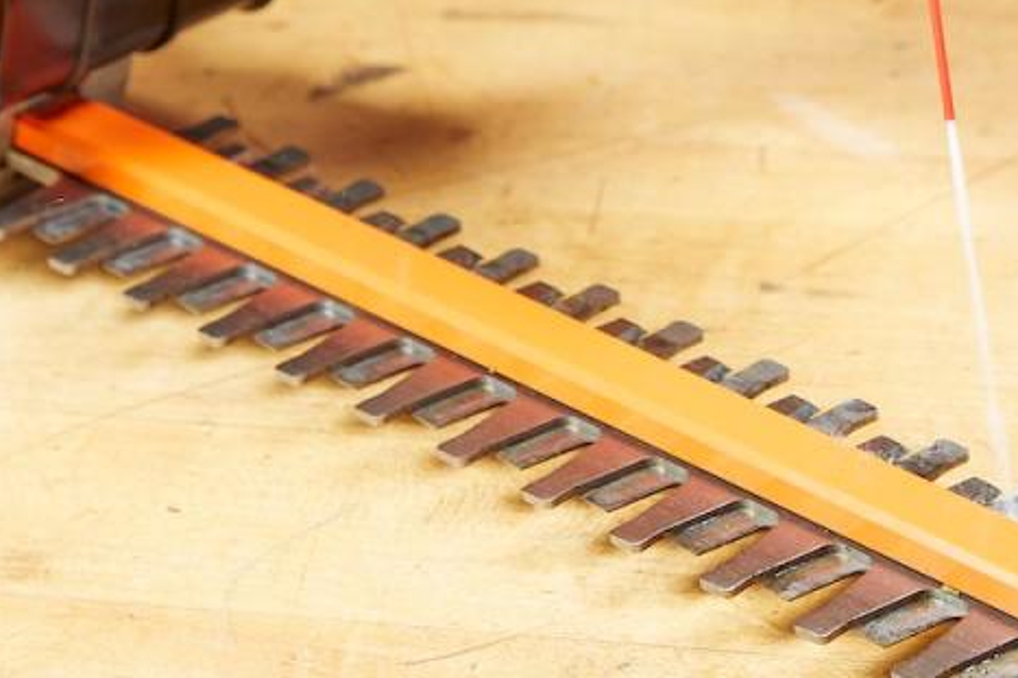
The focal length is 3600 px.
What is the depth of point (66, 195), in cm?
96.8
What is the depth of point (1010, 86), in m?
1.035
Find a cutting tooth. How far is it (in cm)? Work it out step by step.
Pixel: (511, 430)
Edges: (437, 450), (576, 417)
Span in pixels = √((576 - 437)² + (450 - 417)²) = 143 px
Real span ≈ 3.5 cm
Depth = focal length × real span / span in pixels = 3600 × 3.5 / 143 = 88.1 cm
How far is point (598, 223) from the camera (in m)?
0.969
